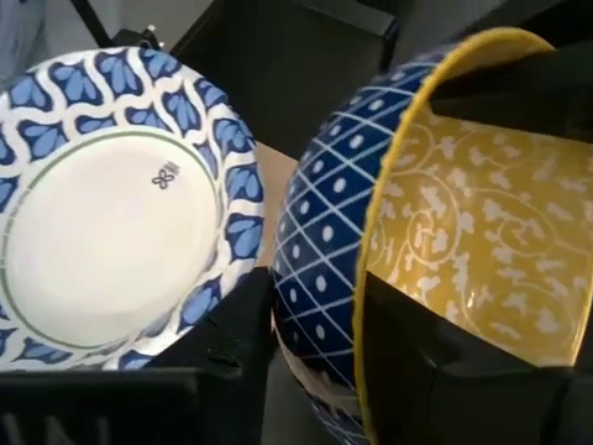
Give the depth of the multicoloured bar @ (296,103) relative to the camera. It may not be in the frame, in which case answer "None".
None
